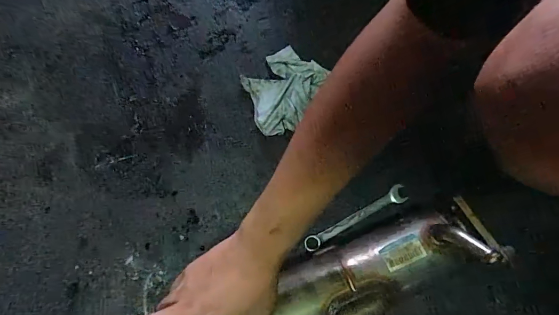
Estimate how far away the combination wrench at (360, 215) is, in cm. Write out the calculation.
Opposite edges: (303, 246), (399, 193)
Physical size across the line of sight ≈ 16.0 cm
Size in pixels = √((399 - 303)² + (246 - 193)²) = 110 px
Focal length ≈ 350 px
Depth = focal length · physical size / size in pixels = 350 · 16.0 / 110 = 50.9 cm
